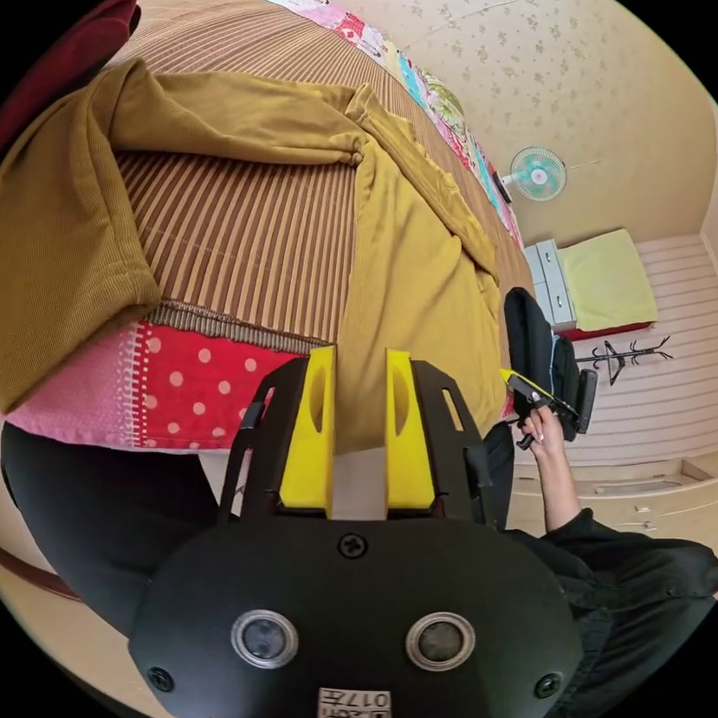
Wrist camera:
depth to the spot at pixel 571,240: 2.57 metres
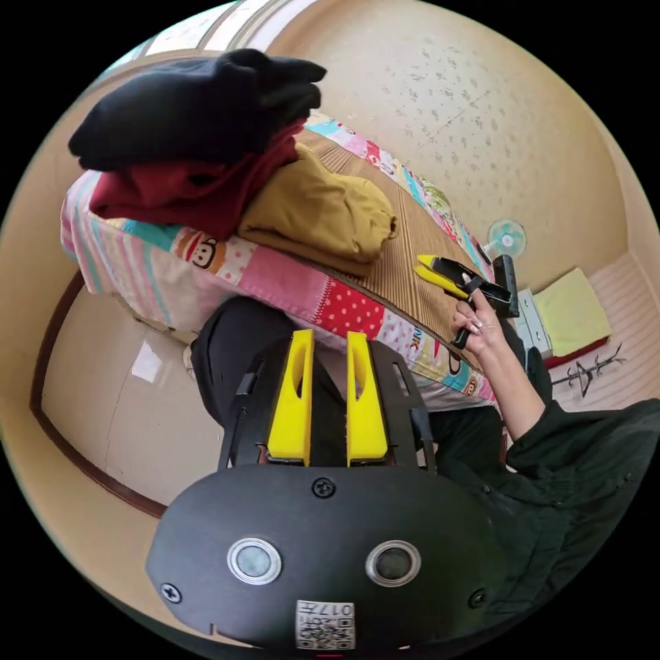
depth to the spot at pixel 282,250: 0.39 metres
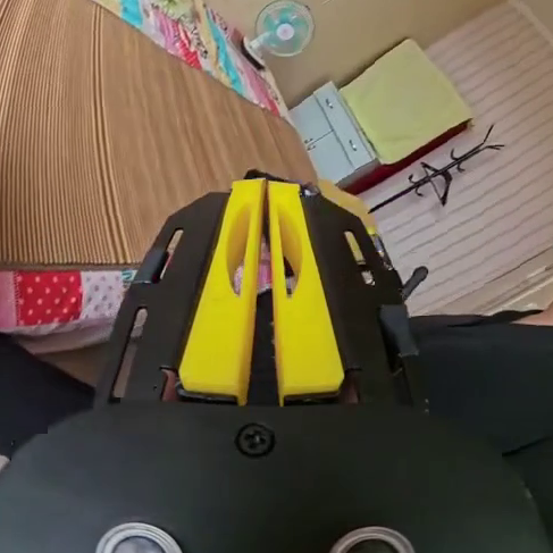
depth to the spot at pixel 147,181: 0.98 metres
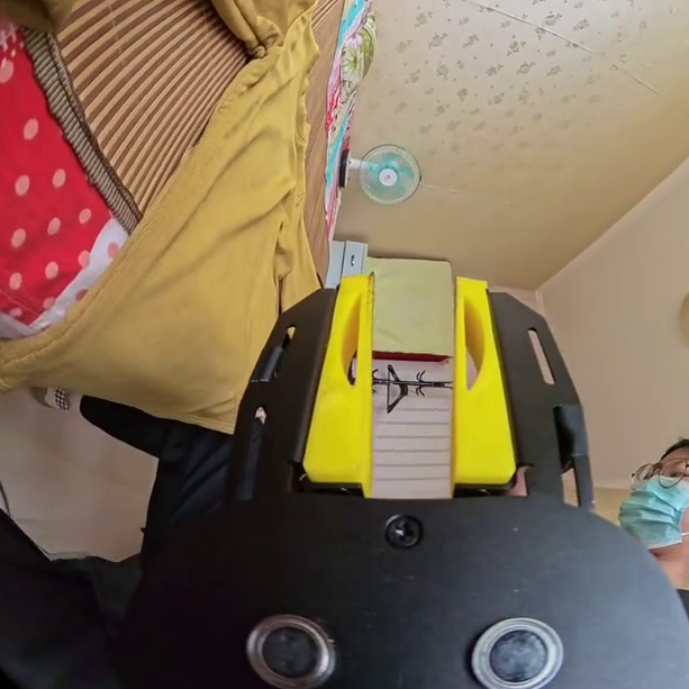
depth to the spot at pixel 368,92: 2.14 metres
